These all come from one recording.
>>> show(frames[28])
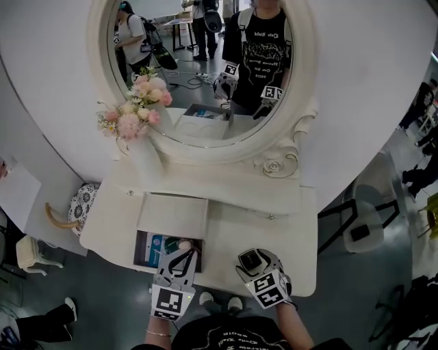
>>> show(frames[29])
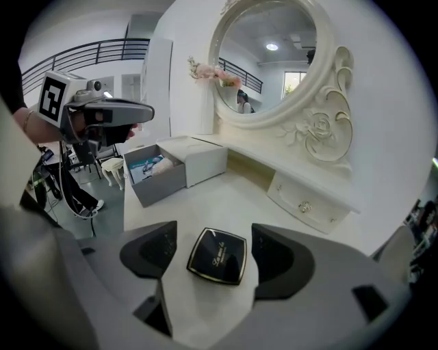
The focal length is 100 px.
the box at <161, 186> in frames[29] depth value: 193 millimetres.
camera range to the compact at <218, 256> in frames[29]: 106 millimetres.
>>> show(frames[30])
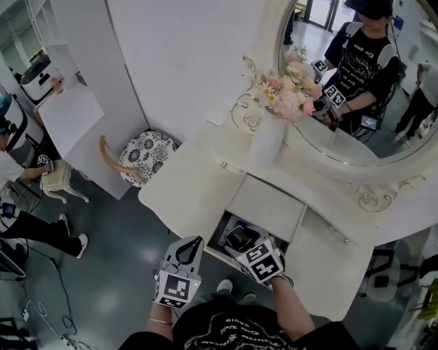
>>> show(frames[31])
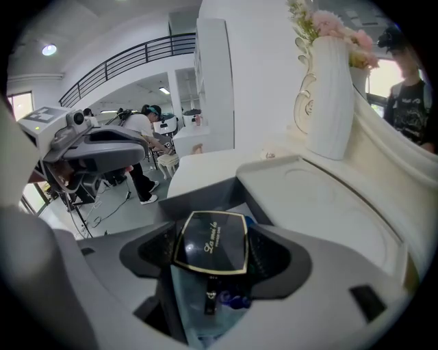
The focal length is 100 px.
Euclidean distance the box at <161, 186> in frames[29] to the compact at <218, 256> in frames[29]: 160 millimetres.
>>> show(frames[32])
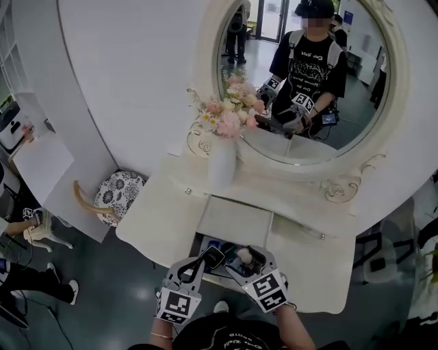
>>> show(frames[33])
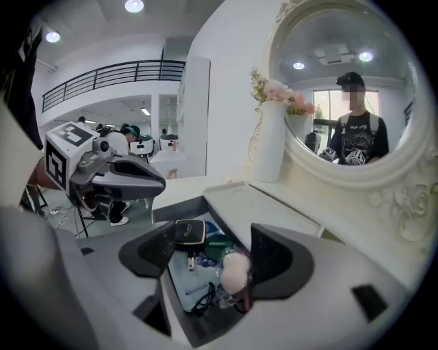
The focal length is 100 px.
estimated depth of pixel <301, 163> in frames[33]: 249 millimetres.
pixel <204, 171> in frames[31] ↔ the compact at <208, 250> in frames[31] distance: 256 millimetres.
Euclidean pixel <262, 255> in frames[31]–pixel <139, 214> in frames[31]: 1527 millimetres.
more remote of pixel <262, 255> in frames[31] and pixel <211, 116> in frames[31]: Pixel <211, 116> in frames[31].
